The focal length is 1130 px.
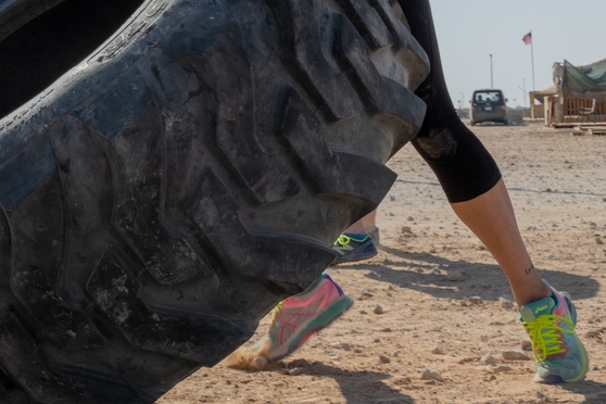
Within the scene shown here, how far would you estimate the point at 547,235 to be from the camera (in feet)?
18.3

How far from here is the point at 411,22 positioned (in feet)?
8.87

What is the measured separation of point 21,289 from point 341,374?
1.36m

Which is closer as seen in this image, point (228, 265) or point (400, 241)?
point (228, 265)

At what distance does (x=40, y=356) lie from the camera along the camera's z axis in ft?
5.88

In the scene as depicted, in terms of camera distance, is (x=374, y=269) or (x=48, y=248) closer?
(x=48, y=248)

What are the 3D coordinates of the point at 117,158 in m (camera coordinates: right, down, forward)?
(-0.28, -0.07, 1.69)

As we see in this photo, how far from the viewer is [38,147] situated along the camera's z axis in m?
1.69

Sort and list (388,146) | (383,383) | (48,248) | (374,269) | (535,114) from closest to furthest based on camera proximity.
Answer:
(48,248)
(388,146)
(383,383)
(374,269)
(535,114)

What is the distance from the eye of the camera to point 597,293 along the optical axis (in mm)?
3997

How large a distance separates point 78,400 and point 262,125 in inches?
21.7

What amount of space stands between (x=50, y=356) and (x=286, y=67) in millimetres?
608

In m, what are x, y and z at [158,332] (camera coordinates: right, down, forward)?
(-0.23, 0.21, 1.81)

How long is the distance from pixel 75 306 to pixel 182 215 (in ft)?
0.73

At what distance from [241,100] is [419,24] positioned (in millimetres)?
991

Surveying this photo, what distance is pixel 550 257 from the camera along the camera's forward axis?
16.0 ft

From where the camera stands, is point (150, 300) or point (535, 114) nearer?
point (150, 300)

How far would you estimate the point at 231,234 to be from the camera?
5.87ft

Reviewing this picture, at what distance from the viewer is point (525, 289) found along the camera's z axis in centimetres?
280

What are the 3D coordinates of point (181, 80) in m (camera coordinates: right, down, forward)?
(-0.19, -0.19, 1.75)

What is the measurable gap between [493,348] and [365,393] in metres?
0.63

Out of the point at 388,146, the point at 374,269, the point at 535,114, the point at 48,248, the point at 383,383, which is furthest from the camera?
the point at 535,114

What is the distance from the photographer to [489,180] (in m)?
2.76
